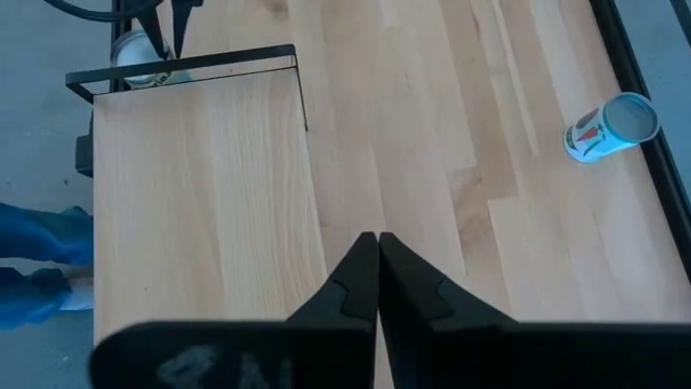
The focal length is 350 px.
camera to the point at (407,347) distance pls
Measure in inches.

3.0in

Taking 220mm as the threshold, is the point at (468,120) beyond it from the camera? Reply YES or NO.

YES

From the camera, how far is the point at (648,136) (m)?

0.413m

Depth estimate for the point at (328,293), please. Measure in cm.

6.7cm

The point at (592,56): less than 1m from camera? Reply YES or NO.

YES

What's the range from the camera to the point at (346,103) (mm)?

504mm

